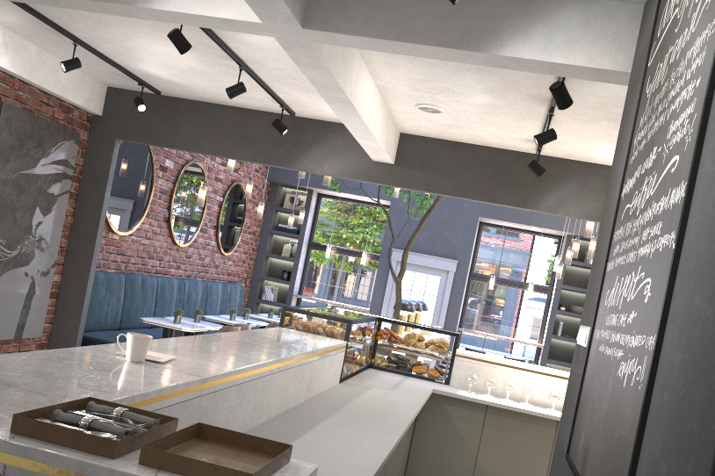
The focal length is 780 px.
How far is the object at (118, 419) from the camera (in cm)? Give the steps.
Endpoints: (86, 412), (157, 424)
Actual size ≈ 16.3 cm
Size in the image = sqrt((157 - 86)^2 + (424 - 412)^2) = 72 px
Distance from the camera = focal length * actual size / size in the image = 780 * 16.3 / 72 = 176.6 cm
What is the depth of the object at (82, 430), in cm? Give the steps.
Endpoints: (36, 420), (120, 439)
Actual size ≈ 17.7 cm
Size in the image = sqrt((120 - 36)^2 + (439 - 420)^2) = 86 px
Distance from the camera = focal length * actual size / size in the image = 780 * 17.7 / 86 = 160.5 cm
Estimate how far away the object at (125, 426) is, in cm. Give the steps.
Endpoints: (68, 412), (144, 429)
Actual size ≈ 17.2 cm
Size in the image = sqrt((144 - 68)^2 + (429 - 412)^2) = 78 px
Distance from the camera = focal length * actual size / size in the image = 780 * 17.2 / 78 = 172.0 cm
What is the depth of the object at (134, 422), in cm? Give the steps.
Endpoints: (101, 415), (158, 424)
Actual size ≈ 13.1 cm
Size in the image = sqrt((158 - 101)^2 + (424 - 415)^2) = 58 px
Distance from the camera = focal length * actual size / size in the image = 780 * 13.1 / 58 = 176.2 cm
